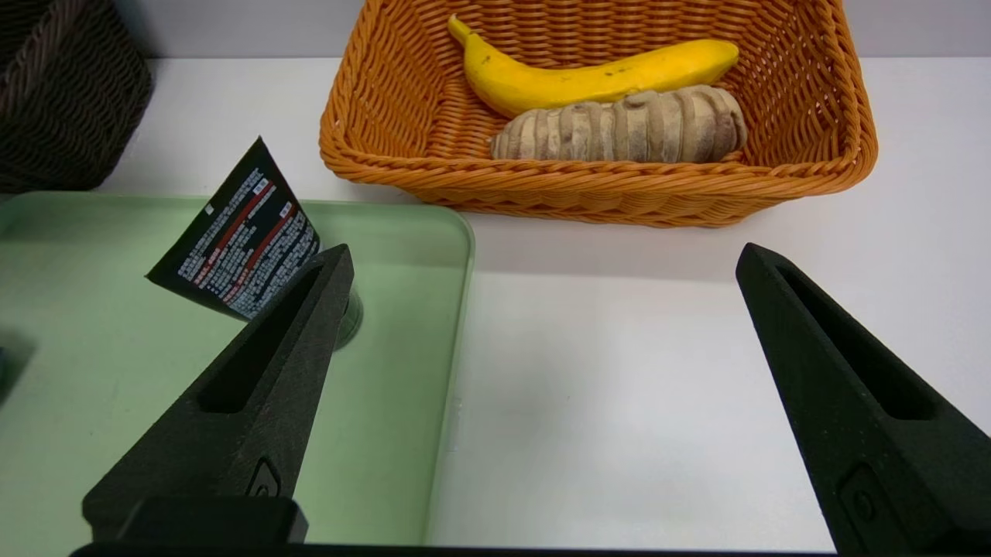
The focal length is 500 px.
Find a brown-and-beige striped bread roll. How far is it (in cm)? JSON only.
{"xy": [627, 128], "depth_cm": 28.2}
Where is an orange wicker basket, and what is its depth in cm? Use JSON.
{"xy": [596, 186], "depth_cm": 25.6}
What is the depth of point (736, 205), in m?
0.283
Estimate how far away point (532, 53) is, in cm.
39.3
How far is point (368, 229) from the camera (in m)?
0.356
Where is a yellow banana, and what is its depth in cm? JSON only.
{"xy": [596, 77], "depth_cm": 33.6}
